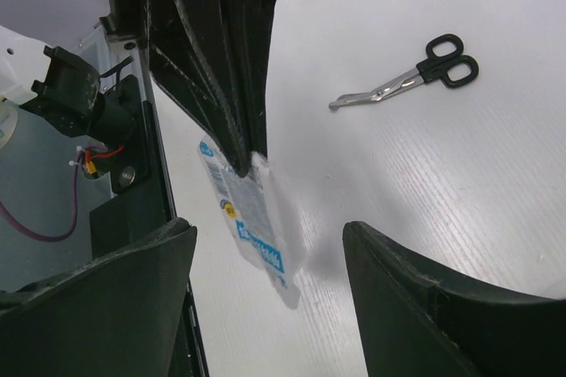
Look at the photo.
Is the packet at column 245, row 206 right of the gripper or left of it? Reply in plain English.
=> Left!
How much reach is still needed along the approach axis to get level with the packet at column 245, row 206, in cm? Reply in plain English.
=> The packet at column 245, row 206 is 4.0 cm ahead.
